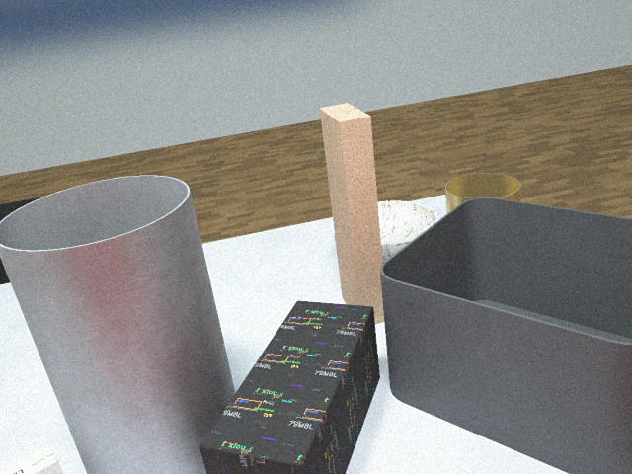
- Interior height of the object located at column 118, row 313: 8.5 inches
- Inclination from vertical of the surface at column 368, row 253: 0°
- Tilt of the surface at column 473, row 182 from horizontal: 90°
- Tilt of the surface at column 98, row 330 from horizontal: 90°
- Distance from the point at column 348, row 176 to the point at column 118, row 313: 10.1 inches
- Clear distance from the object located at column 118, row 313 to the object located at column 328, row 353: 0.6 inches
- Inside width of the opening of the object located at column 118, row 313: 4.9 inches
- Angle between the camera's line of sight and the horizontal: 25°
